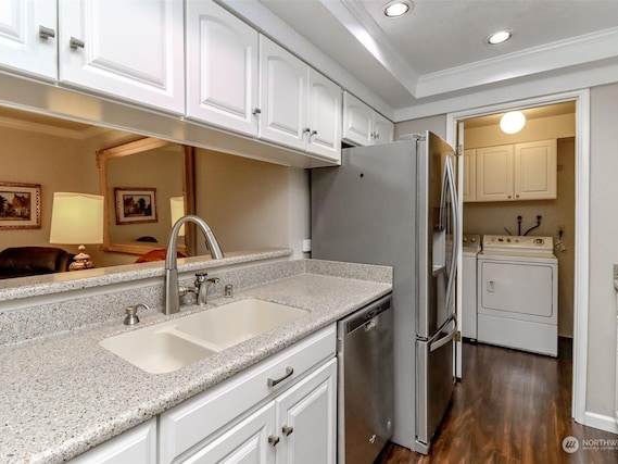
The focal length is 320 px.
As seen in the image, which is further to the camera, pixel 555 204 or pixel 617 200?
pixel 555 204

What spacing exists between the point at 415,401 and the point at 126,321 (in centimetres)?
157

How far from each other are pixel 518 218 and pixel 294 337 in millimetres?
3790

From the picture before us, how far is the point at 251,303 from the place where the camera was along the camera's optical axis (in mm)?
1618

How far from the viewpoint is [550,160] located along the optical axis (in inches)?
137

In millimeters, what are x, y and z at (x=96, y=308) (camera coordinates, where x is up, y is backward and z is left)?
(-277, -1136, 777)

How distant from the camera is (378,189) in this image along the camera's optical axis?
193 cm

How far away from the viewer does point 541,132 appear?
3.59m

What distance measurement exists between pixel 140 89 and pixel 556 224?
168 inches

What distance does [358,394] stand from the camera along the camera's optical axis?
152 cm

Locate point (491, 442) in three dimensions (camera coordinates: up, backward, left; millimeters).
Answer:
(-1220, -1905, -1052)

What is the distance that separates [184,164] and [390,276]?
184cm

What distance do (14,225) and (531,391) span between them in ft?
16.2

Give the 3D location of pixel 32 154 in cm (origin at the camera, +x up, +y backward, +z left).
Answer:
(82, -330, 296)

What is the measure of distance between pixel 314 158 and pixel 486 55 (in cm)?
143

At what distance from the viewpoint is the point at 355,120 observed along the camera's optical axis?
7.22ft

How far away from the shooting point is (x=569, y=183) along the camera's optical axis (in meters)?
3.64

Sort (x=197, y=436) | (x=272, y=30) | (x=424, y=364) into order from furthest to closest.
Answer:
(x=424, y=364) > (x=272, y=30) > (x=197, y=436)

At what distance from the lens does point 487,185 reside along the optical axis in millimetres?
3821

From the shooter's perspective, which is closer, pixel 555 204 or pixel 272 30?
pixel 272 30

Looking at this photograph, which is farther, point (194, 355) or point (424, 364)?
point (424, 364)

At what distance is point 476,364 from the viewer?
2.94 m

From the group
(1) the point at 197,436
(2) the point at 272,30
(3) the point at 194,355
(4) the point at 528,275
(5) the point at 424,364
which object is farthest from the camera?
(4) the point at 528,275
